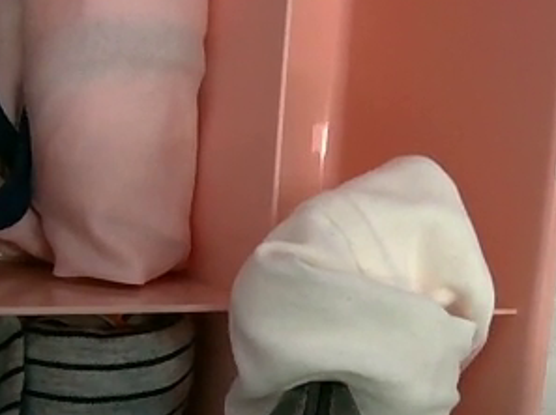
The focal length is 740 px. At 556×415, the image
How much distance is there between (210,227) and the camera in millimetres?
163

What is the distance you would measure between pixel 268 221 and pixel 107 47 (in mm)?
45

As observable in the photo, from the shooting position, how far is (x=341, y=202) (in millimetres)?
139

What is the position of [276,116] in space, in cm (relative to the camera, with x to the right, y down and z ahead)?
(0.0, -1.7, 14.5)

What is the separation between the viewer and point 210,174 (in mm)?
164

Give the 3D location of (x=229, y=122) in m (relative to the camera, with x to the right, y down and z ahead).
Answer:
(-0.010, -0.017, 0.158)

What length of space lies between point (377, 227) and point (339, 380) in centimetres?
3.0

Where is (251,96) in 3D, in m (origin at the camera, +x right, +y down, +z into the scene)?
(-0.005, -0.022, 0.152)

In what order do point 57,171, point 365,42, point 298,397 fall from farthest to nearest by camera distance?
point 365,42, point 57,171, point 298,397

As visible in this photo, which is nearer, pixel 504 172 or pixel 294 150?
pixel 504 172

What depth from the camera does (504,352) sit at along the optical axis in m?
0.164

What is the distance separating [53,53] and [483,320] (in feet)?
0.325

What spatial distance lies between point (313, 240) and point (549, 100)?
2.62 inches

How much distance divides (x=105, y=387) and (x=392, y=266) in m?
0.059

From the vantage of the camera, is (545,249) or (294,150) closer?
(545,249)

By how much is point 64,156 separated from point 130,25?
2.8cm

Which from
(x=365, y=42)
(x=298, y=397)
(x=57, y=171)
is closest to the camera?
(x=298, y=397)

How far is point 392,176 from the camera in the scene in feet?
0.486

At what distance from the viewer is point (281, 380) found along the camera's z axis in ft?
0.430

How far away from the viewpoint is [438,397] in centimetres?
14.2

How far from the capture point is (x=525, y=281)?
0.161 m

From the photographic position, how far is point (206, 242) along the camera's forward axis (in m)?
0.163

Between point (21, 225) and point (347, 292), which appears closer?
point (347, 292)
